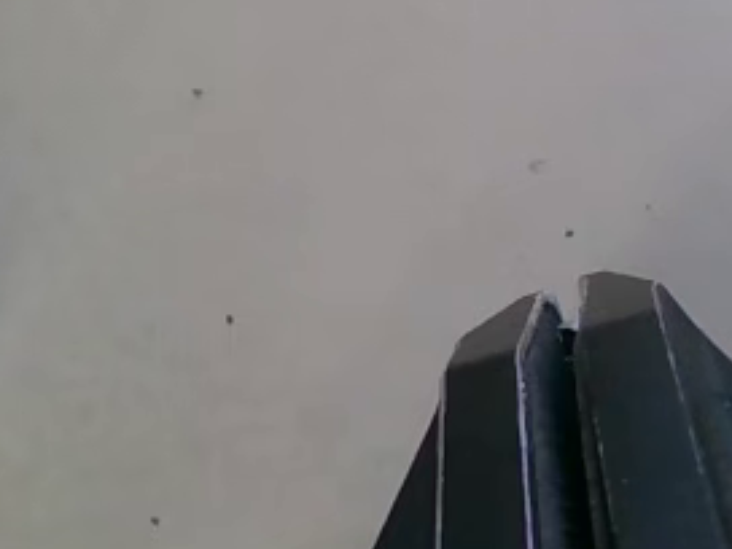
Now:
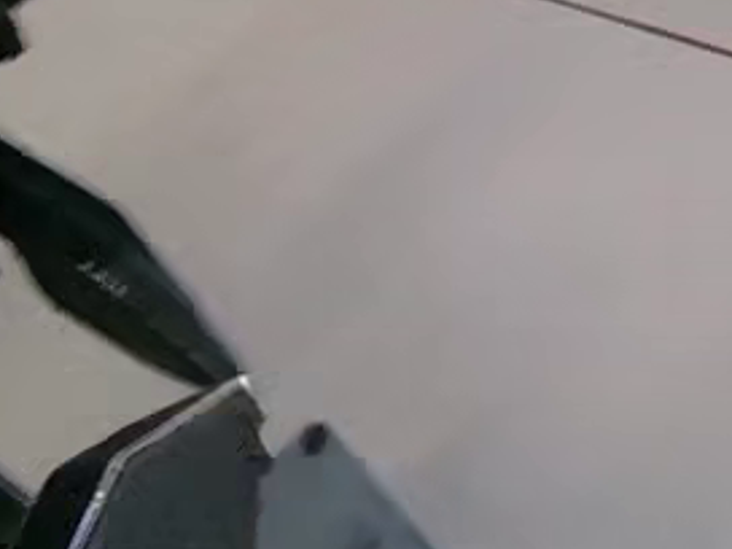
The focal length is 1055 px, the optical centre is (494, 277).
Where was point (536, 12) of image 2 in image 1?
out of view
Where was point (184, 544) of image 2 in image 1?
on the gripper
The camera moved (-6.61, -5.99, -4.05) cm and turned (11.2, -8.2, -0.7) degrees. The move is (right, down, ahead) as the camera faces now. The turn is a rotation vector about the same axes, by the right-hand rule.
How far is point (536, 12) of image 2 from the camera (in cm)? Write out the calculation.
Same point in image 1: out of view, so can't triangulate
Depth ≈ 36.4 cm
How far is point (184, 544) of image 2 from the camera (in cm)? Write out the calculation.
Same point in image 1: it moves with the camera, so can't triangulate
Depth ≈ 8.6 cm
